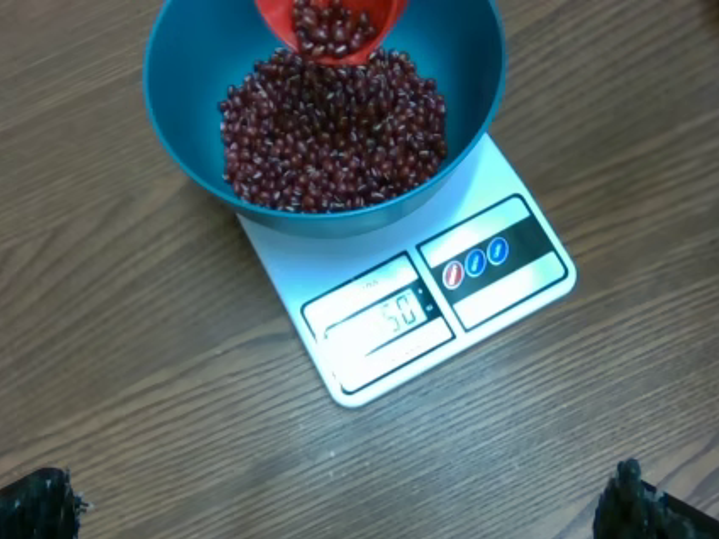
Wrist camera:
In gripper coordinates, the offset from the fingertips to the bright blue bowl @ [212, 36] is 7.0 cm to the left, 7.3 cm up and 25.5 cm forward.
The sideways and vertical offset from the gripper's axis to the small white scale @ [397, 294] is 3.0 cm to the right and 5.6 cm down.
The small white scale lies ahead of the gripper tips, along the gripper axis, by 20.5 cm.
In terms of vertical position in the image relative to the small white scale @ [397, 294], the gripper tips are further down.
